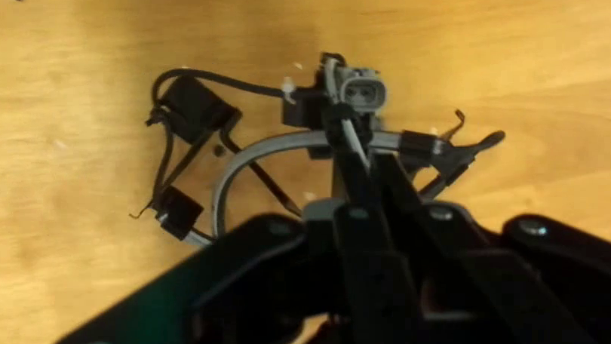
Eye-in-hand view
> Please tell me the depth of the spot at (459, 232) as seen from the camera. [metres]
The spot at (459, 232) sits about 0.124 metres away.
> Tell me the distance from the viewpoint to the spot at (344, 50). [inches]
Roughly 17.1 inches.
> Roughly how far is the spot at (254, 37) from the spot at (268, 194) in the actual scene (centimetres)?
About 12.0 centimetres apart.
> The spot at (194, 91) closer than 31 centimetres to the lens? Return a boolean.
false
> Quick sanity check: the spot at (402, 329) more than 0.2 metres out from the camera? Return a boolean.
false
